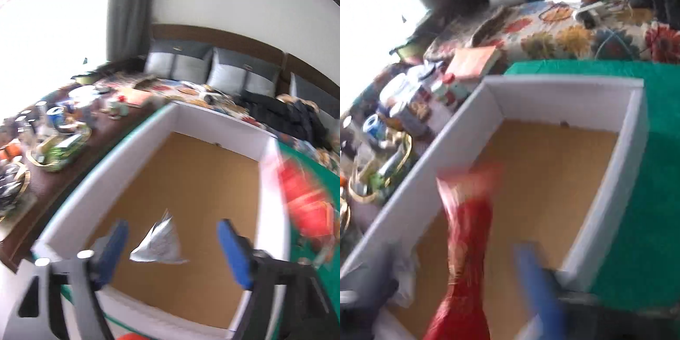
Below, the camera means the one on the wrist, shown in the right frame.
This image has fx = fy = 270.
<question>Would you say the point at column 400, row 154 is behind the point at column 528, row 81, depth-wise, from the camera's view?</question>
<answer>Yes.</answer>
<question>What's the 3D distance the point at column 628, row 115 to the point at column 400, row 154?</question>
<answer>593 millimetres.</answer>
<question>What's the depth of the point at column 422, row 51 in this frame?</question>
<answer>1385 millimetres.</answer>
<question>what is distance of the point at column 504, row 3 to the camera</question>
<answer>1270 millimetres.</answer>
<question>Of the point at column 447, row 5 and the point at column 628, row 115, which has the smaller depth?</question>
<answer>The point at column 628, row 115.</answer>
